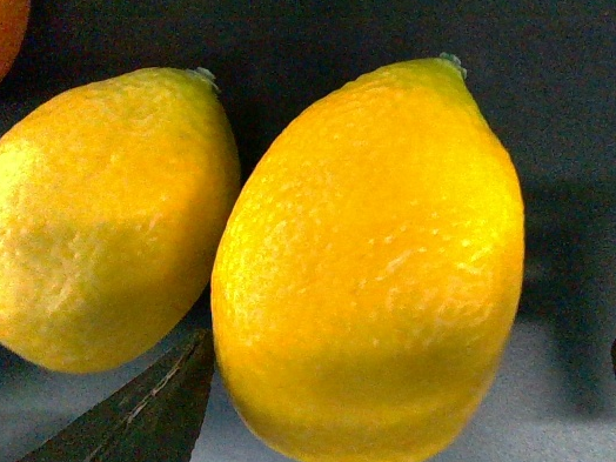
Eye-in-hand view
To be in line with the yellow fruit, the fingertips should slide 6 cm left.
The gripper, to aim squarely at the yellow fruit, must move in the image up.
